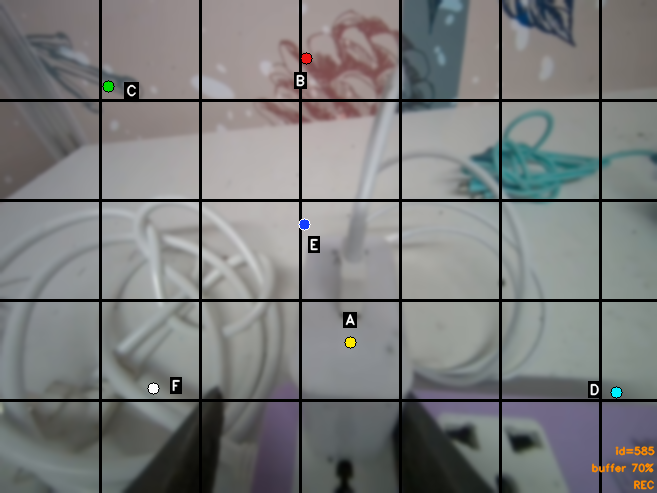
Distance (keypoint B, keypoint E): 282 mm
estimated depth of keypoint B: 393 mm
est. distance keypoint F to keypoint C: 474 mm
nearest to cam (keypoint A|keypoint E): keypoint A
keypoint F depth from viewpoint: 145 mm
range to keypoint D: 136 mm
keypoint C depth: 404 mm
